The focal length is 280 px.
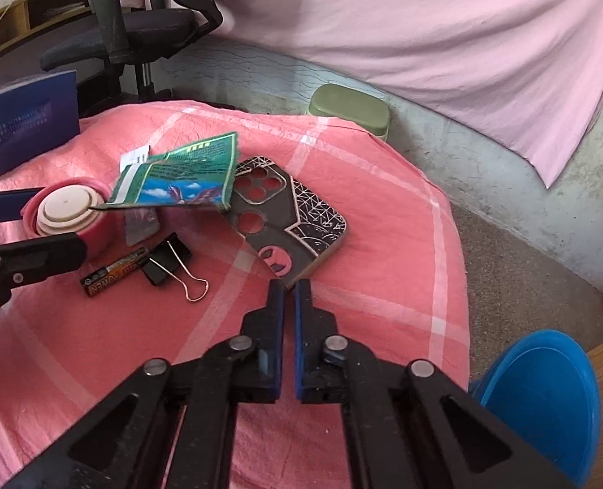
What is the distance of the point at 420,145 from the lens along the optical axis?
0.841 meters

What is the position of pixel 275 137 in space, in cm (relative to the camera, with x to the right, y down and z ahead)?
(-1.7, -7.2, 17.5)

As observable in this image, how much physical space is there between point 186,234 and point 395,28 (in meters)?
0.785

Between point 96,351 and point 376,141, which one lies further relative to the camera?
point 376,141

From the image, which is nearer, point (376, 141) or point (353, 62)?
point (376, 141)

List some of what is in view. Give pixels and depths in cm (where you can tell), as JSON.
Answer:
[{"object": "torn green packet", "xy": [185, 177], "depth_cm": 12.9}, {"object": "battery", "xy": [114, 273], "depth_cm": 10.4}, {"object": "office chair", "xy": [132, 25], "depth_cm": 38.5}, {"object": "dark phone case", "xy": [293, 222], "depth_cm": 13.3}, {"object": "blue bin", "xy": [548, 396]}, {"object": "black binder clip", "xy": [167, 267], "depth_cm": 11.4}]

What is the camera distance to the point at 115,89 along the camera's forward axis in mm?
1054

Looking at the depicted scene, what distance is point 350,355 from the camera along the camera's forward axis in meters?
0.074

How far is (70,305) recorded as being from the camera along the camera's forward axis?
9.0cm

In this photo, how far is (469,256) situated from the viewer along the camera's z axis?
2.705 ft

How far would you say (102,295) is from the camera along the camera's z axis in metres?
0.099

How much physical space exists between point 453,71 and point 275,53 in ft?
1.881

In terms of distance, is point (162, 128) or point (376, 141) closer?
point (162, 128)

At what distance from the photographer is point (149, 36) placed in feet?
1.341

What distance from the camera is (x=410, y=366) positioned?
69 mm

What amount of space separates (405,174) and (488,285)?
0.828 m

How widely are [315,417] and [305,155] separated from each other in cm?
14.5

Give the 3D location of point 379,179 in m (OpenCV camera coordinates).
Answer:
(0.051, -0.042, 0.170)
